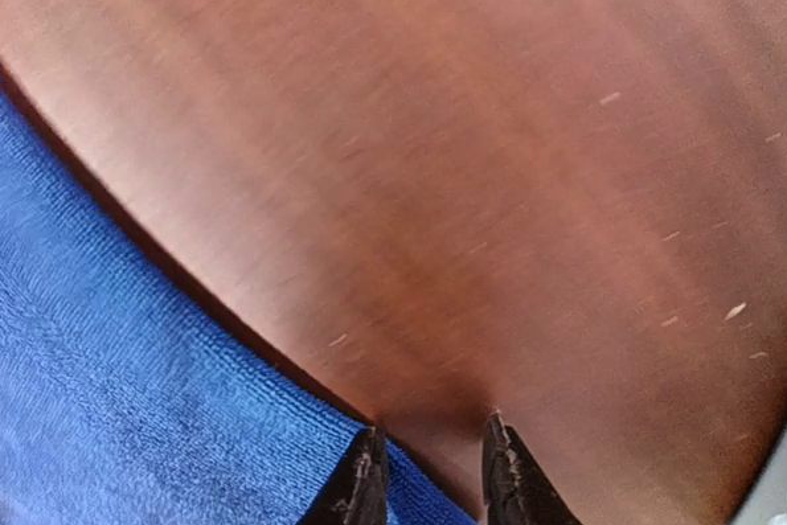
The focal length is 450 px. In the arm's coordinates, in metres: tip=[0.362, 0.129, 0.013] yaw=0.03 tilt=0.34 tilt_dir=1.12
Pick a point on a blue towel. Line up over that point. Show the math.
Blue towel: pixel (142, 418)
Spot straight below the gripper: (434, 439)
Gap right in the picture ≈ -0.072 m
Gap up in the picture ≈ 0.006 m
Picture right, in the arm's axes = (cos(yaw), sin(yaw)) = (cos(0.03), sin(0.03)) = (1.000, 0.030)
Picture up, in the arm's axes = (-sin(yaw), cos(yaw)) = (-0.030, 1.000)
Move = gap right * picture right + gap up * picture up = -0.072 * (1.000, 0.030) + 0.006 * (-0.030, 1.000) = (-0.072, 0.004) m
New position = tip + move = (0.362, 0.129) + (-0.072, 0.004) = (0.290, 0.133) m
Distance to move = sqrt((-0.072)^2 + 0.004^2) = 0.072 m
Lined up to begin with (within 0.02 m)? 0.072 >= 0.02, so no
